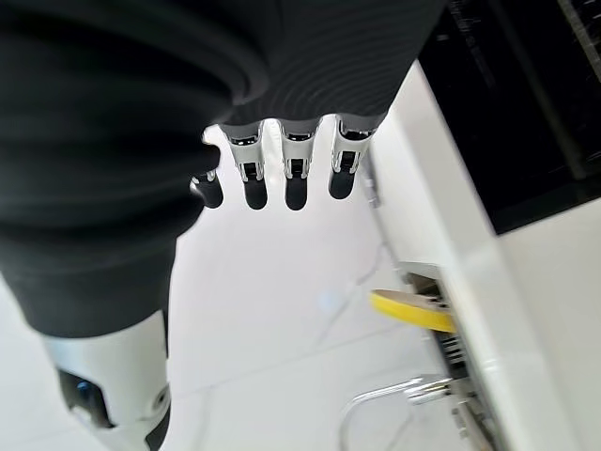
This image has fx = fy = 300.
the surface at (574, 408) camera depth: 0.304 m
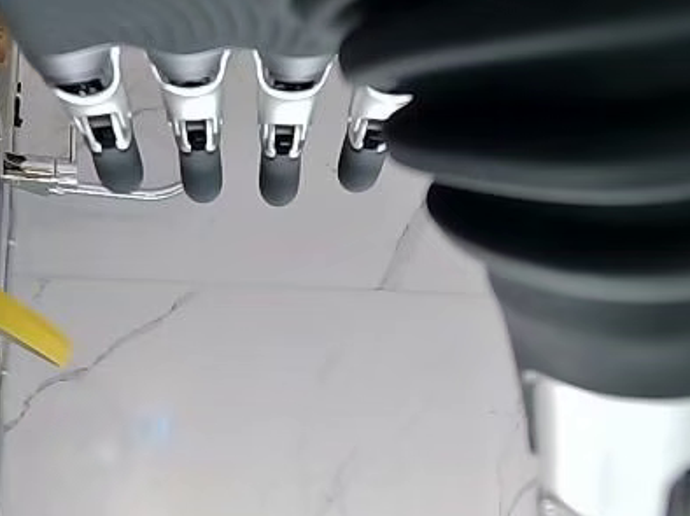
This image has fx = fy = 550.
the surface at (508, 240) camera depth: 0.072 m
